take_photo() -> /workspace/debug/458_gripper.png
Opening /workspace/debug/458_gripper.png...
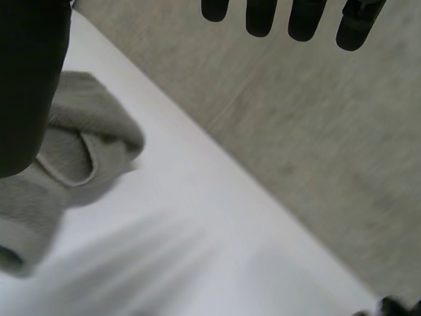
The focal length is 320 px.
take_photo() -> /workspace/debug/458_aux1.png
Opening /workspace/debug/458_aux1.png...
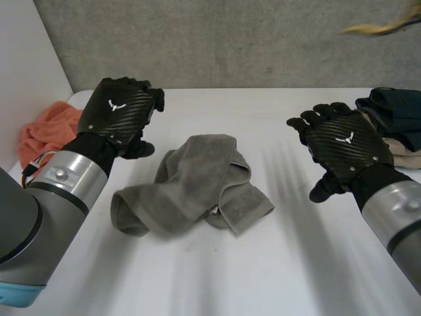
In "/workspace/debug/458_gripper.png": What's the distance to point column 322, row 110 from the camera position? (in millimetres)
693
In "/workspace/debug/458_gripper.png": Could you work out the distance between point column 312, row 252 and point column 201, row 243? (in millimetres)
318
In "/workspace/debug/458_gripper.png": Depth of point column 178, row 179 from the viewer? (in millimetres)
521
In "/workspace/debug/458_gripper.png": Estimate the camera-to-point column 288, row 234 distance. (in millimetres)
644
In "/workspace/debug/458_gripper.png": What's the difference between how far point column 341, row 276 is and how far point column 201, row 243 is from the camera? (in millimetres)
231
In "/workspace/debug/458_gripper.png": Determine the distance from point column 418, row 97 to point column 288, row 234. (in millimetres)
363
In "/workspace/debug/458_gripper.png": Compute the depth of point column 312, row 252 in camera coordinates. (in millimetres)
649
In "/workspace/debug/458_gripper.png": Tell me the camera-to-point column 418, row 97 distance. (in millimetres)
620
